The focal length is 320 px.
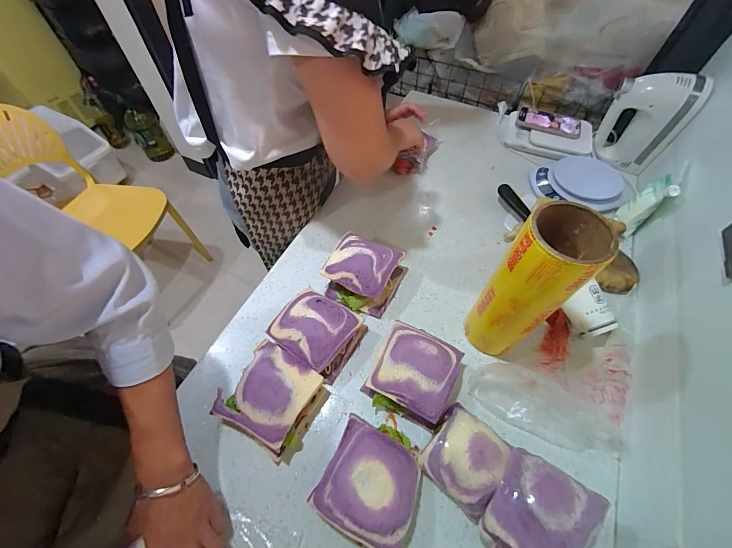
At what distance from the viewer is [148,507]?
1.121ft

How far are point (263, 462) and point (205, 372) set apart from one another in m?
0.16

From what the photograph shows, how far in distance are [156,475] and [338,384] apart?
244mm

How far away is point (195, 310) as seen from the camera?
1500 millimetres

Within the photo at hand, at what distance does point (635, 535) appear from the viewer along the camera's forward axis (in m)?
0.38

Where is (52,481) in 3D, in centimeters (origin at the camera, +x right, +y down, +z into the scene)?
(-32.5, 21.5, 33.5)

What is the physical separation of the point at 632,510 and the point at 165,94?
230.3cm

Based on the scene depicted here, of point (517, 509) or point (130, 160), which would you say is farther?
point (130, 160)

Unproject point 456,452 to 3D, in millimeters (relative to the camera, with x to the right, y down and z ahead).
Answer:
(114, 225, 409)

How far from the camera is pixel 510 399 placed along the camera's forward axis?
18.88 inches

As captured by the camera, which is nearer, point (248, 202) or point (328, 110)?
point (328, 110)

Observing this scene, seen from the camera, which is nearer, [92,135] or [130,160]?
[92,135]

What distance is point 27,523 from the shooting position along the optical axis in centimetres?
32.2

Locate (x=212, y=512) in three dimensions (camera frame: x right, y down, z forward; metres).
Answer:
(-0.176, 0.275, 0.372)

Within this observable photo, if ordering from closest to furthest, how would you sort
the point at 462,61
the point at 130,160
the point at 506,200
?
the point at 506,200 → the point at 462,61 → the point at 130,160

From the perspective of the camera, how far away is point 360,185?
72.4 centimetres

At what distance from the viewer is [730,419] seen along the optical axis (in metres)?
0.35

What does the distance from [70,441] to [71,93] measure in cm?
243.0

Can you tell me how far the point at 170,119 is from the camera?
178.3 centimetres

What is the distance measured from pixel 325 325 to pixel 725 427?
482 millimetres

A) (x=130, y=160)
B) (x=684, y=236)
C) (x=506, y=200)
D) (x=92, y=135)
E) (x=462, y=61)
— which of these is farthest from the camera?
(x=130, y=160)

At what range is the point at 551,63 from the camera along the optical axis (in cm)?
86.4

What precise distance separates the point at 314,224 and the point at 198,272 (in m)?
1.10
